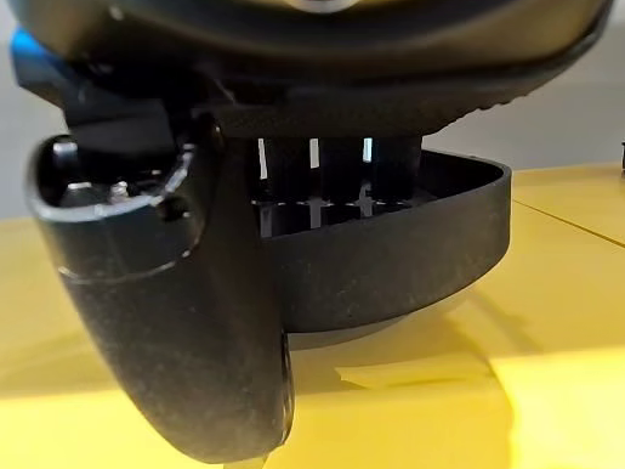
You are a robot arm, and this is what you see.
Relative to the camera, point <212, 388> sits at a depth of 7.6 centimetres.
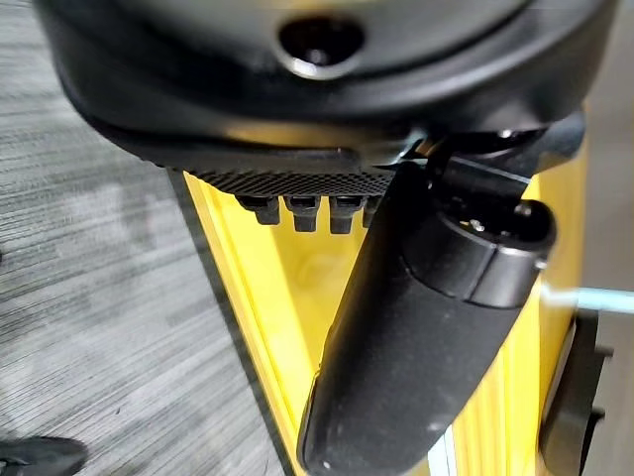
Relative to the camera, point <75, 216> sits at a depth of 49.3 centimetres.
